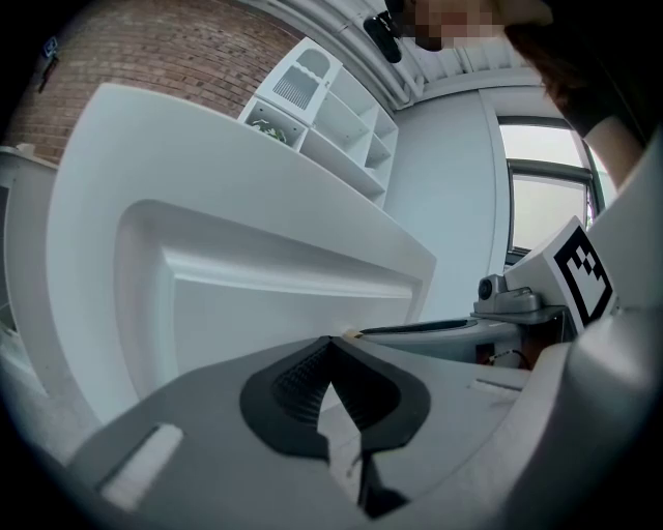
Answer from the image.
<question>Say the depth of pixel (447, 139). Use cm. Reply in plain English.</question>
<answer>Close to 103.3 centimeters.</answer>
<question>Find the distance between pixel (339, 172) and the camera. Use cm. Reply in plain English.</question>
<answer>99.6 centimeters.</answer>
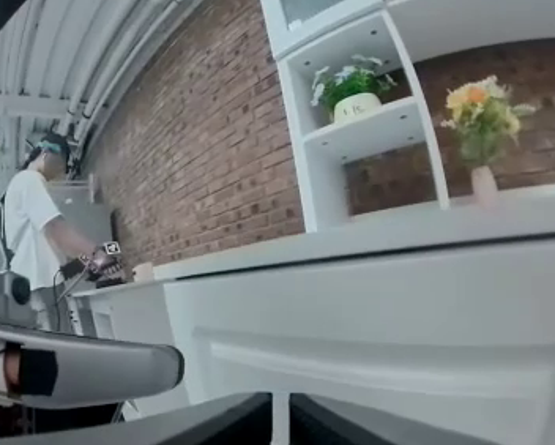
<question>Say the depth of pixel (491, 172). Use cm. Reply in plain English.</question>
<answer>Close to 42.2 centimeters.</answer>
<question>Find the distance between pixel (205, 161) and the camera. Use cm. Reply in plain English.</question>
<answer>124.5 centimeters.</answer>
